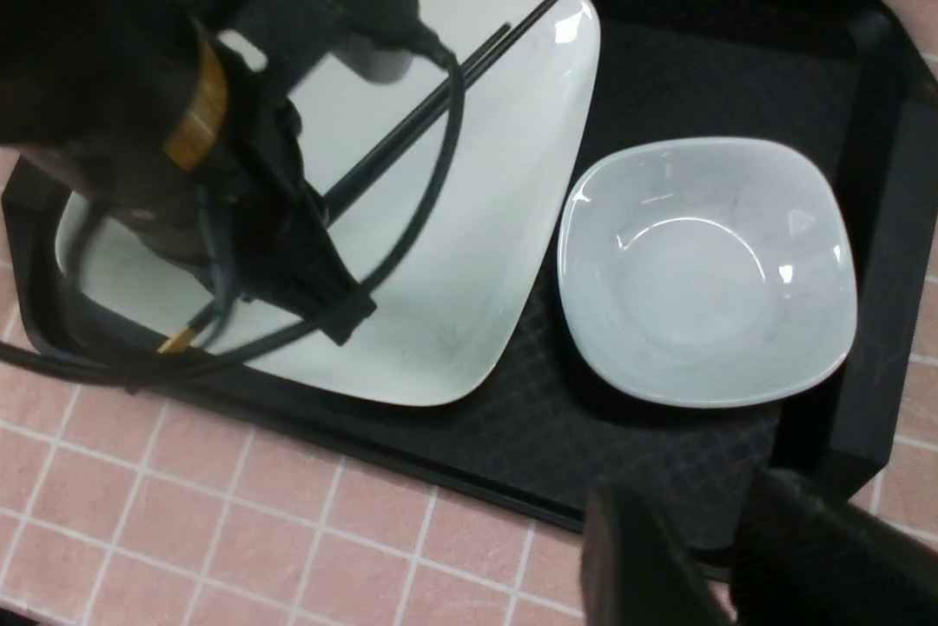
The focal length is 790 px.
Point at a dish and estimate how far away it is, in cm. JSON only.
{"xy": [705, 269], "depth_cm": 39.2}
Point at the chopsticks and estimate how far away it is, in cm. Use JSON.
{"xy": [406, 130], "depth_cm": 42.1}
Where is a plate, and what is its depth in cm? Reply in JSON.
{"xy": [458, 287], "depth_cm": 39.9}
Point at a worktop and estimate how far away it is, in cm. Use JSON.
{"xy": [180, 522], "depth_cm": 40.1}
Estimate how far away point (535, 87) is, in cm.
41.4
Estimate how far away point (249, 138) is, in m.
0.240
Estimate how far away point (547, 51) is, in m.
0.413
